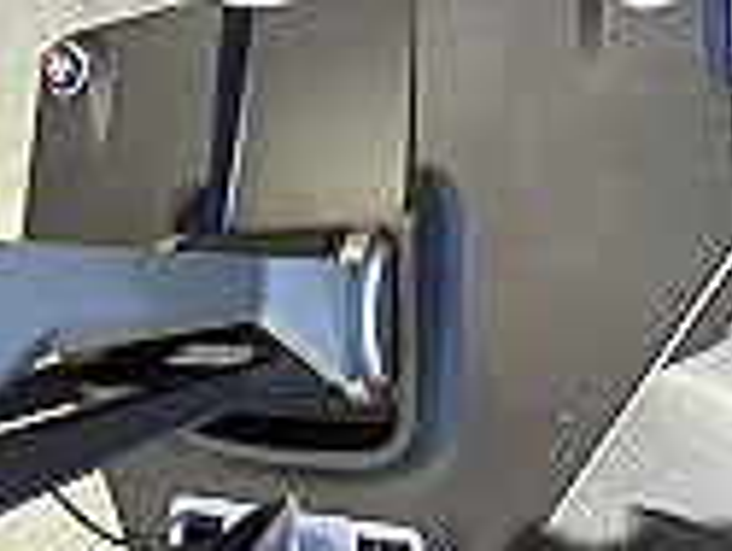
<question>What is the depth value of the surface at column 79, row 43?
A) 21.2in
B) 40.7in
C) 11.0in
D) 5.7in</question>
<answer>A</answer>
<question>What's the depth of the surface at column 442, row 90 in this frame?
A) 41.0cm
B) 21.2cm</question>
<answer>A</answer>
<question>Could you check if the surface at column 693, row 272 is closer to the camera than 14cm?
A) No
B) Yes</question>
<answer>A</answer>
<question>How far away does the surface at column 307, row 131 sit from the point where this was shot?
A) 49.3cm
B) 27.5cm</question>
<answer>A</answer>
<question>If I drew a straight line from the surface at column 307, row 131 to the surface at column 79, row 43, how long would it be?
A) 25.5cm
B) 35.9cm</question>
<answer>A</answer>
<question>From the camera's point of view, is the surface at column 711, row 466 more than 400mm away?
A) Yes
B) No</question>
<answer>A</answer>
